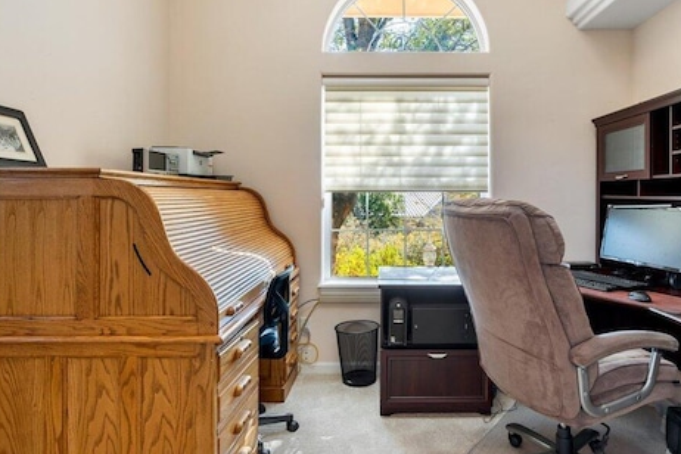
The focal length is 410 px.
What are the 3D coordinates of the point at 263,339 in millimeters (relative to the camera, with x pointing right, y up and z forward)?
(-404, -603, 2317)

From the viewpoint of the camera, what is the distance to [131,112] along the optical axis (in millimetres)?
2727

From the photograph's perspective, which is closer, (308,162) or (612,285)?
(612,285)

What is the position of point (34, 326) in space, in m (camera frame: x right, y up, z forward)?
(-1.07, -0.35, 1.61)

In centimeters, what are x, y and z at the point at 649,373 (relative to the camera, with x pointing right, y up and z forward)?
(125, -59, 158)

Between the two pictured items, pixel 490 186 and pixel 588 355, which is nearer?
pixel 588 355

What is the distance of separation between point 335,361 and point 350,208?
3.84 ft

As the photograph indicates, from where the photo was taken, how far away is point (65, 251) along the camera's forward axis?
1590 mm

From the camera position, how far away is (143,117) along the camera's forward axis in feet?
9.41

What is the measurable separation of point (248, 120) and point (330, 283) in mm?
1385

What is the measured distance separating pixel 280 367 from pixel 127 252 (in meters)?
1.47

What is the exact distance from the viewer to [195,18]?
3137mm

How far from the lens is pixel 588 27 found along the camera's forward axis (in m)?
2.83

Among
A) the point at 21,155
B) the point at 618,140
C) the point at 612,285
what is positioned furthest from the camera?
the point at 618,140

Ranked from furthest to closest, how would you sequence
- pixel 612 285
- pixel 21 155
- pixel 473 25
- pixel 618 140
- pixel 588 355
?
pixel 473 25
pixel 618 140
pixel 612 285
pixel 21 155
pixel 588 355

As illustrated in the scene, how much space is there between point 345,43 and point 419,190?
131cm

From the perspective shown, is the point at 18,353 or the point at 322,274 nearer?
the point at 18,353

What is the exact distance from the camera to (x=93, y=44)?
7.72 ft

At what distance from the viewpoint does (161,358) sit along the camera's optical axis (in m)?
1.57

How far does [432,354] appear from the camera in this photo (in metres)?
2.44

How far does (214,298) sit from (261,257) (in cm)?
94

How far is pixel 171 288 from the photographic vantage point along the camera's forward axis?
1.57 meters

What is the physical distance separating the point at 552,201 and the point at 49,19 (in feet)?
10.6
